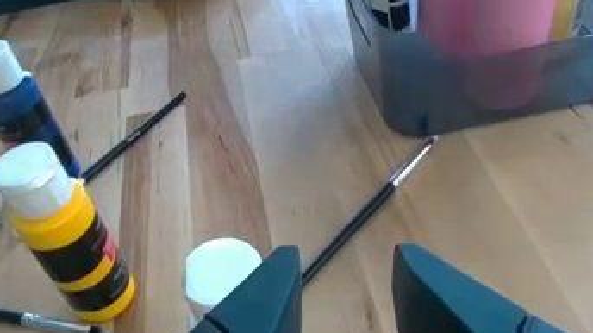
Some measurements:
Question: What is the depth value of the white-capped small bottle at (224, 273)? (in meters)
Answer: about 0.180 meters

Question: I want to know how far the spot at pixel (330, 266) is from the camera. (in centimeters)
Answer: about 29.7 centimeters

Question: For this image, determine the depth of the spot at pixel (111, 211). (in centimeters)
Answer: about 34.7 centimeters

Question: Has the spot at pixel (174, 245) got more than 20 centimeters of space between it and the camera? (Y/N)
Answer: Y

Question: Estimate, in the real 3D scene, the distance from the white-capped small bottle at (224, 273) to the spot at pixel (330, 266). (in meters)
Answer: about 0.126 meters

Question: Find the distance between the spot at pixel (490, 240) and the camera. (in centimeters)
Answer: about 29.7 centimeters

